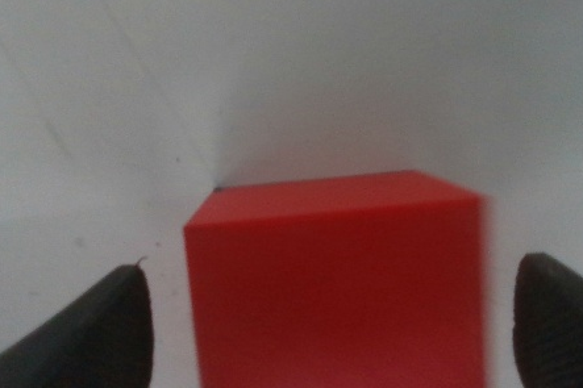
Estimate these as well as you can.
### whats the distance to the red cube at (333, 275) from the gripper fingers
It measures 13 millimeters.

